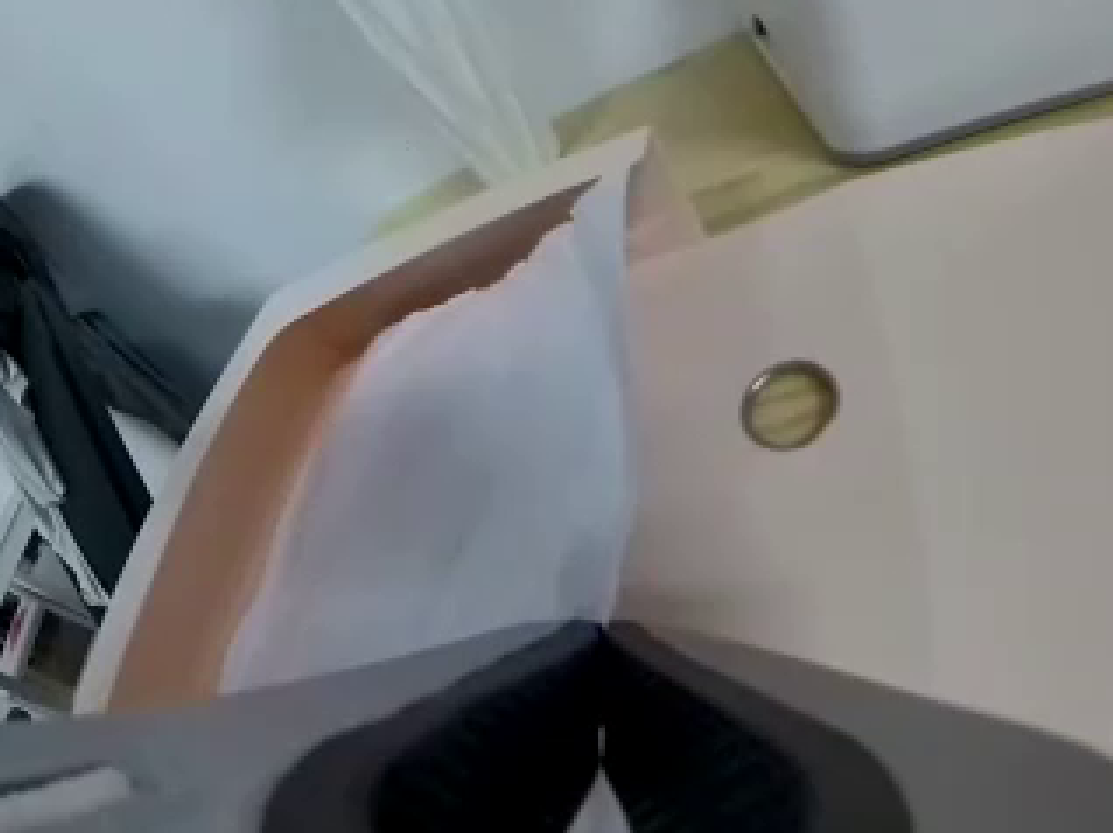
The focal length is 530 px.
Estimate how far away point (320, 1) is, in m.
0.313
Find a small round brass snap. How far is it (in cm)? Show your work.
Pixel: (792, 404)
Endpoints: (740, 406), (838, 406)
Size in the image = 838 - 740 = 98 px
Physical size ≈ 2.9 cm
Depth = focal length · physical size / size in the image = 530 · 2.9 / 98 = 15.7 cm
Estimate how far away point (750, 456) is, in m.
0.149
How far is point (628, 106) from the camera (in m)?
0.339
